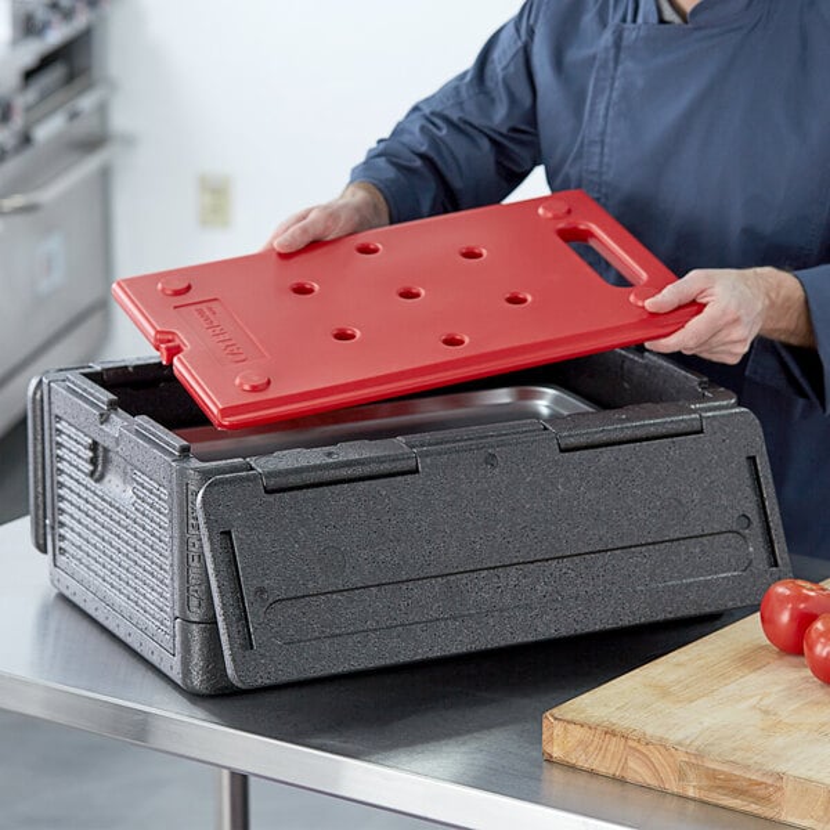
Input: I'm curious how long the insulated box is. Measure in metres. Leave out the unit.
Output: 0.65
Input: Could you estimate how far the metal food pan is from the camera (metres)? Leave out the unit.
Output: 2.60
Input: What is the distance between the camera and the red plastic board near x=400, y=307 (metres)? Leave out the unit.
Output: 2.49
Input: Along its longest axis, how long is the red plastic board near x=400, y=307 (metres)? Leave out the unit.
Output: 0.48
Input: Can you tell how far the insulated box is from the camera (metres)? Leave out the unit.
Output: 2.31
